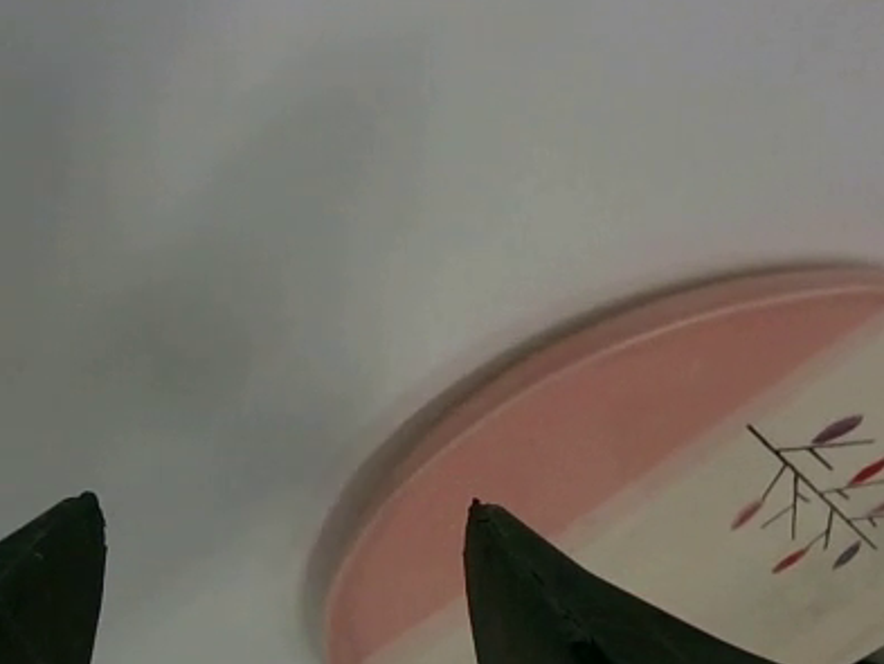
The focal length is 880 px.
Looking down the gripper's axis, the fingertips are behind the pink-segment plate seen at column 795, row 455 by 5.7 cm.
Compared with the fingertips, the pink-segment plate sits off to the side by 13.0 cm to the right.
